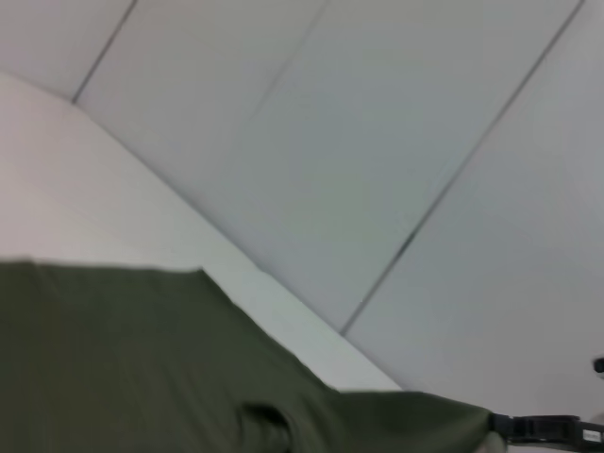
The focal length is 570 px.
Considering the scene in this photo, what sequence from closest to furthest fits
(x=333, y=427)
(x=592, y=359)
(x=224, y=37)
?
(x=333, y=427) < (x=592, y=359) < (x=224, y=37)

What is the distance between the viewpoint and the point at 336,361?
2.673ft

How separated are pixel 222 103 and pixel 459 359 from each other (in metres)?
0.65

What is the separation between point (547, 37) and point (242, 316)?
0.65 metres

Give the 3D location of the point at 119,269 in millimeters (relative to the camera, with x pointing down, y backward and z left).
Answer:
(41, -599, 182)

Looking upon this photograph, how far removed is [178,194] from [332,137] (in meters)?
0.34

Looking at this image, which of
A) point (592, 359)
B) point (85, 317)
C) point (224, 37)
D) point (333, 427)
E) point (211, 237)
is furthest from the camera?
point (224, 37)

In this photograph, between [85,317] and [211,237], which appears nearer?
[85,317]

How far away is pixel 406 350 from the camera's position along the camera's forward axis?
36.43 inches

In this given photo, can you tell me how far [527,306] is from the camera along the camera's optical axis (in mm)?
859

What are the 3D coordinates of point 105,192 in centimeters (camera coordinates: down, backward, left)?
(-5.5, -83.2, 27.3)

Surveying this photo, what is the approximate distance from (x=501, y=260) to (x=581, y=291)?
11.5cm

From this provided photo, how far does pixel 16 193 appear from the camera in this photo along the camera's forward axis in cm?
61.2

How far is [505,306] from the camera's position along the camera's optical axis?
0.87 metres

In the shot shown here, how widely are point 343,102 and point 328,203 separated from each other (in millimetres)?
183

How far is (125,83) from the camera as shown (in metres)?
1.24

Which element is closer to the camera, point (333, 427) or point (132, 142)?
point (333, 427)

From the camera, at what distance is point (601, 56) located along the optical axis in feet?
2.82

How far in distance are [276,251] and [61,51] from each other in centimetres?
61.5

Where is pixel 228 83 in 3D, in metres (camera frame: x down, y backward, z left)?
(-0.289, -1.133, 0.130)

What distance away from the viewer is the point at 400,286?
3.090 feet

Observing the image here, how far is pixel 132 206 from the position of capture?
0.86 metres

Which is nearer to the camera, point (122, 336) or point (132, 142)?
point (122, 336)
